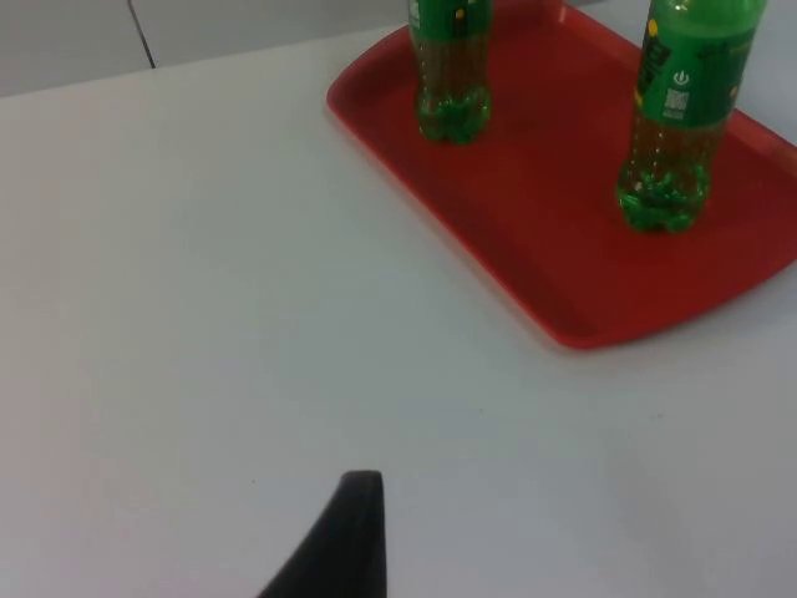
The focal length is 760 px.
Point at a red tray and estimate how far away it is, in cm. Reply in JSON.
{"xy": [524, 196], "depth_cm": 57.2}
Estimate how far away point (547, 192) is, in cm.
57.4
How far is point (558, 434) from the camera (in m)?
0.447
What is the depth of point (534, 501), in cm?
42.2
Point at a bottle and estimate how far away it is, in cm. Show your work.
Position in the image: (699, 40)
Endpoints: (635, 94), (724, 122)
Apparent span = √((724 - 635)² + (122 - 94)²) = 93 px
Real span ≈ 5.6 cm
Depth = focal length · real span / apparent span = 760 · 5.6 / 93 = 45.8 cm
